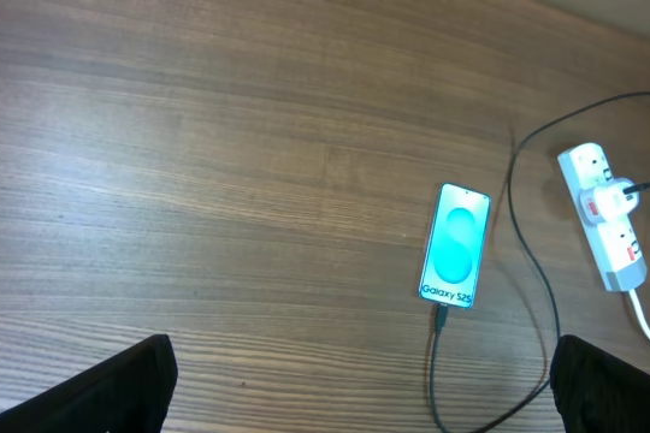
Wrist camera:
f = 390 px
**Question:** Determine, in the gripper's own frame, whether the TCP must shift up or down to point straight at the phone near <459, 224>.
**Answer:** down

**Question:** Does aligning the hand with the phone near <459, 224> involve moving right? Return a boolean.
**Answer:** true

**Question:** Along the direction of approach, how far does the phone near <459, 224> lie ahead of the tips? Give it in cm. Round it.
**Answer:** 36

